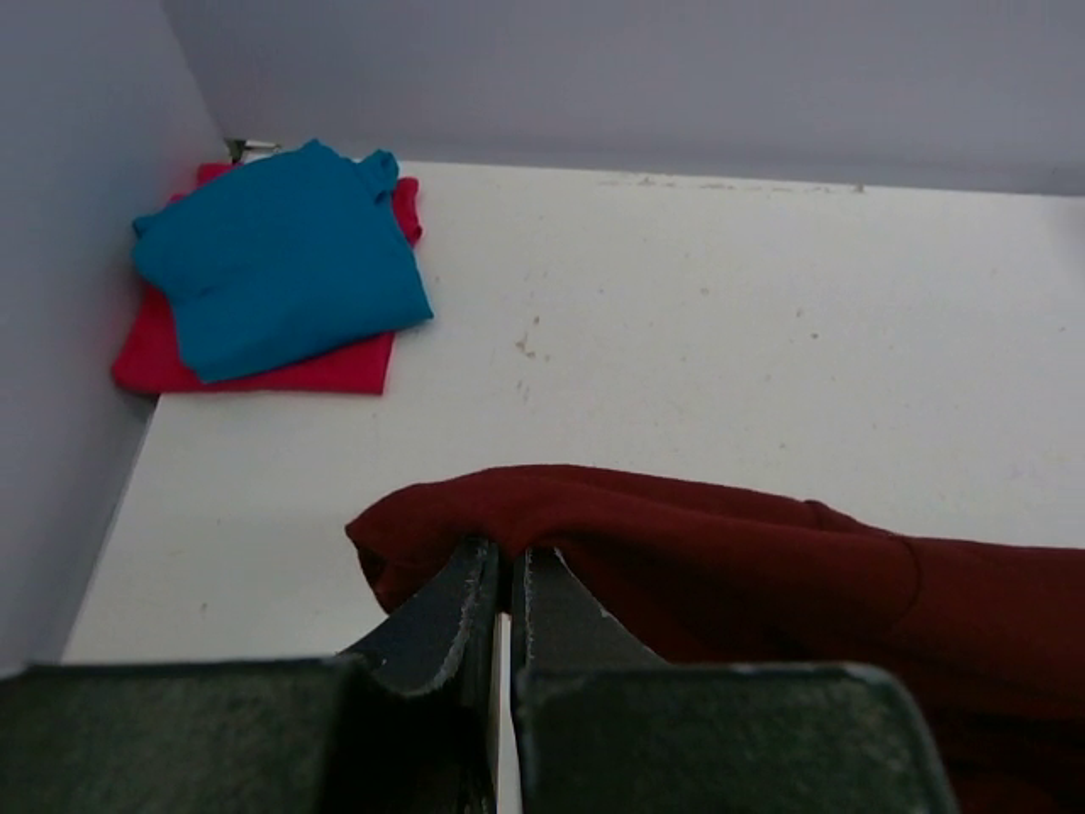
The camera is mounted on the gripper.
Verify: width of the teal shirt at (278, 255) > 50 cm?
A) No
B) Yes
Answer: A)
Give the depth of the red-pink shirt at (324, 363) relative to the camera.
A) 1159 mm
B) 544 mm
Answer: B)
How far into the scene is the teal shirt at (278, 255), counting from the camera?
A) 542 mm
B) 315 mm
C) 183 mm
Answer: A)
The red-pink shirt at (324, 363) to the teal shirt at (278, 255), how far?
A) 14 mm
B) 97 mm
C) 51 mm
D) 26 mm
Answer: B)
